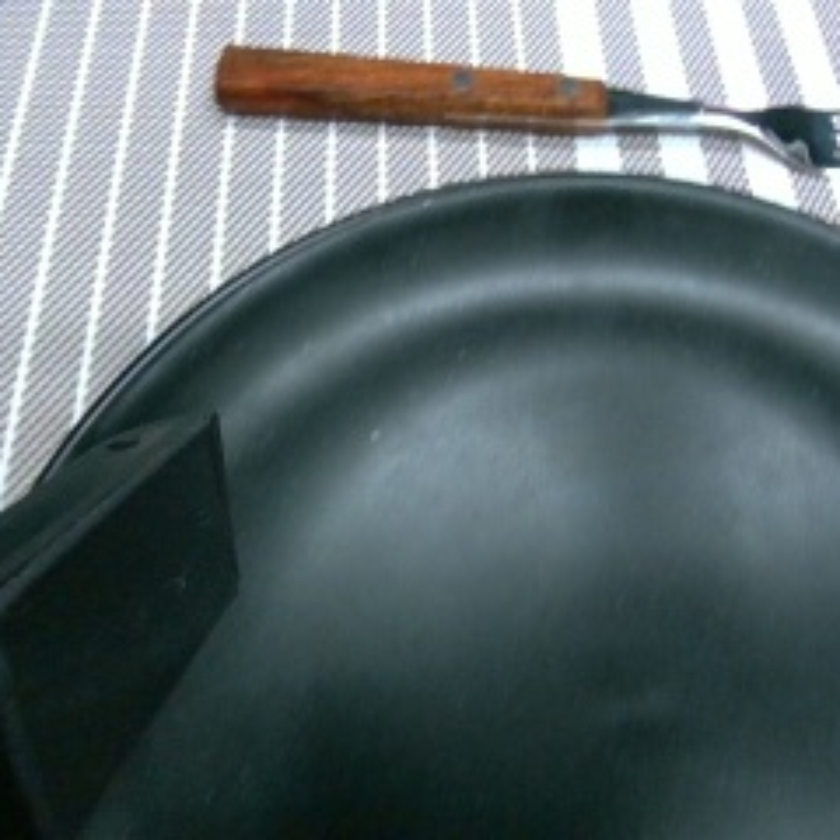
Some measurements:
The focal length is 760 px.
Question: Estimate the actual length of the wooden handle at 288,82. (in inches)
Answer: 3.9in.

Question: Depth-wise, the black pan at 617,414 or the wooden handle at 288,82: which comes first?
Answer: The black pan.

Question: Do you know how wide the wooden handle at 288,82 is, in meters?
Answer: 0.014m.

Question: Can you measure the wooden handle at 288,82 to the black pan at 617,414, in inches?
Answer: 4.7in.

